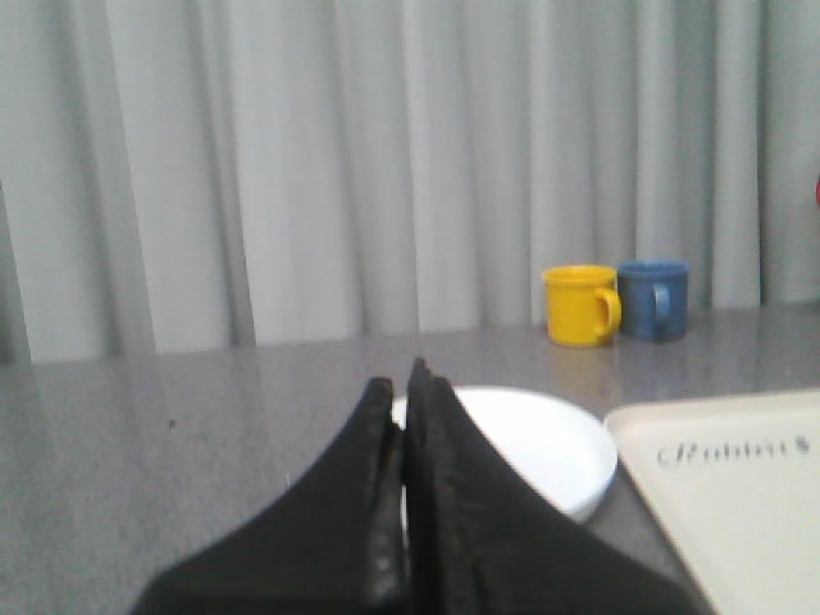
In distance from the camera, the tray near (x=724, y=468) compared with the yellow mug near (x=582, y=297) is closer.
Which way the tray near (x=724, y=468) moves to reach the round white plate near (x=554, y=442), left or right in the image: left.
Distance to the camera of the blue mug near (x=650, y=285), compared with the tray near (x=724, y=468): farther.
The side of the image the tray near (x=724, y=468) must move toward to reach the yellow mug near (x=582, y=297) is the left.
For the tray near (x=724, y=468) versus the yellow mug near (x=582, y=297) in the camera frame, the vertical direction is down.
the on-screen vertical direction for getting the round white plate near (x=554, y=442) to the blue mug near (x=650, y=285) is up
